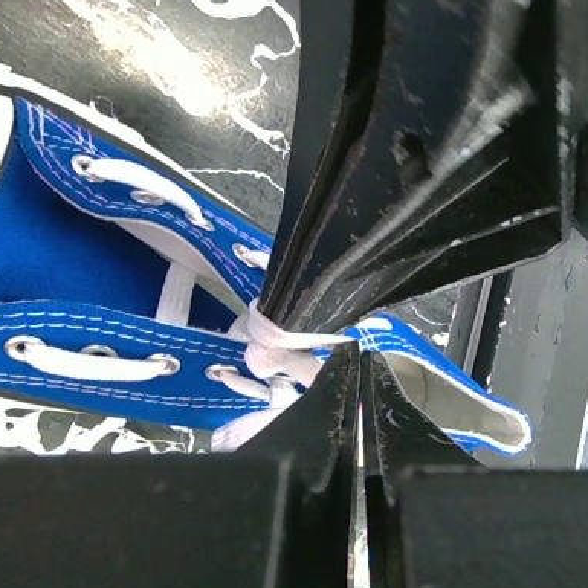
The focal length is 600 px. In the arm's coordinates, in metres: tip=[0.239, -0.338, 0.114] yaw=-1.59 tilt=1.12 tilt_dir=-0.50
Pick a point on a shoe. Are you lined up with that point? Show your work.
Shoe: at (69, 272)
Going straight down, the gripper lands at: (182, 346)
Offset right in the image ≈ -0.053 m
Offset up in the image ≈ 0.021 m
Image right, in the arm's axes = (cos(yaw), sin(yaw)) = (cos(-1.59), sin(-1.59)) = (-0.019, -1.000)
Image up, in the arm's axes = (-sin(yaw), cos(yaw)) = (1.000, -0.019)
Move = offset right × image right + offset up × image up = -0.053 × (-0.019, -1.000) + 0.021 × (1.000, -0.019) = (0.022, 0.053) m
Goal = tip + move = (0.239, -0.338) + (0.022, 0.053) = (0.261, -0.285) m
Distance to move = √(0.022² + 0.053²) = 0.057 m
Lined up (within 0.02 m)? 0.057 ≥ 0.02, so no
